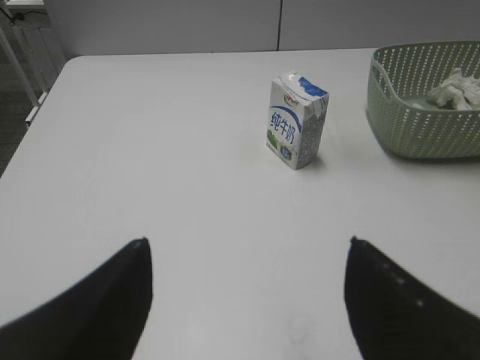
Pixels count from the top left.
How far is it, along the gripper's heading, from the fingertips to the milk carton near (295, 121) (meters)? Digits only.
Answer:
0.336
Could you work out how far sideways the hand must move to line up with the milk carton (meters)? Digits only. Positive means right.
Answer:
0.060
